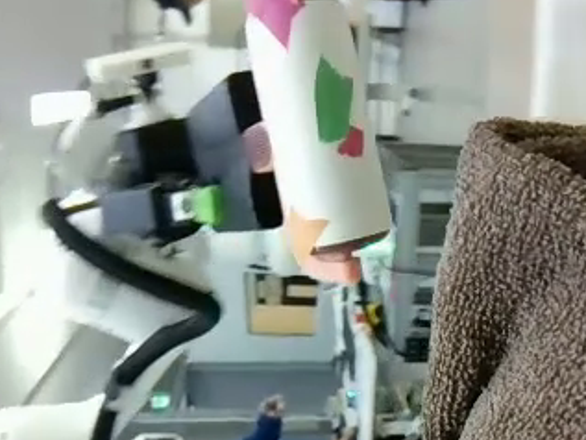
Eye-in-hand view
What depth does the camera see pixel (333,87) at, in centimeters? 24.4 cm
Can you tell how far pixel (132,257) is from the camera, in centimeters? 46.4 cm
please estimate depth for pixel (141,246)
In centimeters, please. 47.0 cm
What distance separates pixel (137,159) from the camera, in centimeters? 45.5 cm
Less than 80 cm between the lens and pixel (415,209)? no
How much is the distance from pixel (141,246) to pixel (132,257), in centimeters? 1.1 cm
